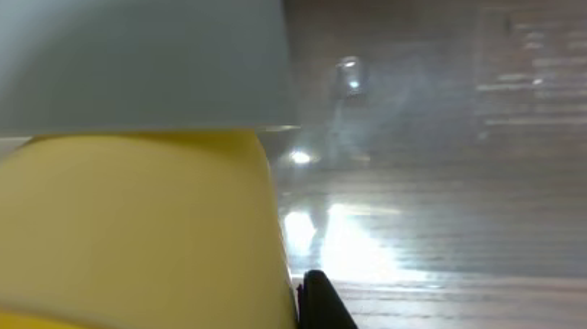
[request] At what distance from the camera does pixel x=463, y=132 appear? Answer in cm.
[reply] About 16 cm
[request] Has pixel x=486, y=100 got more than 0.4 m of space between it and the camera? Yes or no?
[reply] No
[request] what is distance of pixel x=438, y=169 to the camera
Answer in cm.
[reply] About 17 cm
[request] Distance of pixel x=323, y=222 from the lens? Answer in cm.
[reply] About 18 cm
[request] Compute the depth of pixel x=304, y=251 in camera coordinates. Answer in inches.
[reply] About 7 in
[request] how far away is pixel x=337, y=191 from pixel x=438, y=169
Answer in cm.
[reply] About 4 cm
